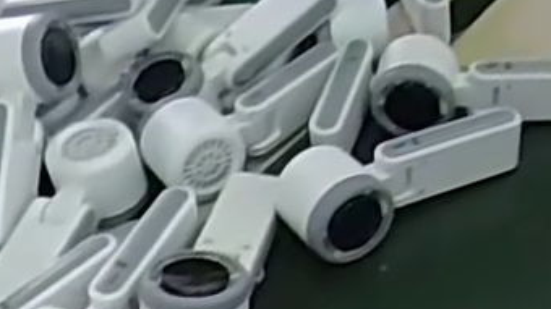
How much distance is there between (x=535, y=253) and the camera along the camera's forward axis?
63.3 centimetres

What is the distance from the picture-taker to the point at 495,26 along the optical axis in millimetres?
830

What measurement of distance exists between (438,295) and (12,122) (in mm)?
291

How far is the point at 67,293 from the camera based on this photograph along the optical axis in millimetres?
591

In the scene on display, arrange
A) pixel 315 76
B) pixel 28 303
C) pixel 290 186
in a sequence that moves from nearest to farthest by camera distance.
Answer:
1. pixel 28 303
2. pixel 290 186
3. pixel 315 76

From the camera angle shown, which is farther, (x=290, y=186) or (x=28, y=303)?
(x=290, y=186)

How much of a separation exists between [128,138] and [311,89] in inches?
5.05

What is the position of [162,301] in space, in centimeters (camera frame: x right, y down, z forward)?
(-6.0, 7.9, 57.2)

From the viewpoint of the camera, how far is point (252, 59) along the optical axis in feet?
2.444

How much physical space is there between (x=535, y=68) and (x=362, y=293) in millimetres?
203

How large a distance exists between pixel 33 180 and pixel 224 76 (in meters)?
0.149

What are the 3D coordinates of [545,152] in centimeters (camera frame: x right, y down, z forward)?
(18.1, -0.1, 69.9)

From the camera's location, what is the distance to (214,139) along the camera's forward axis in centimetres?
68.7

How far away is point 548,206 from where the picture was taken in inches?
25.91

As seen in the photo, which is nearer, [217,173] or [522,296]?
[522,296]

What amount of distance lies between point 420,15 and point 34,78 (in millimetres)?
286

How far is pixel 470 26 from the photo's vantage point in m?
0.842

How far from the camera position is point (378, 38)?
765 millimetres

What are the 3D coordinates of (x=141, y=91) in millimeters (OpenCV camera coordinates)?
(-91, -43, 736)

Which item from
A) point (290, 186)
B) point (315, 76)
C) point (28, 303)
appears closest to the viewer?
point (28, 303)

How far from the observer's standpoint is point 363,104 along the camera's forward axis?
72.4 centimetres

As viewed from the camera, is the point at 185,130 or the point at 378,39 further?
the point at 378,39

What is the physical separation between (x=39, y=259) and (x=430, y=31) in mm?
328
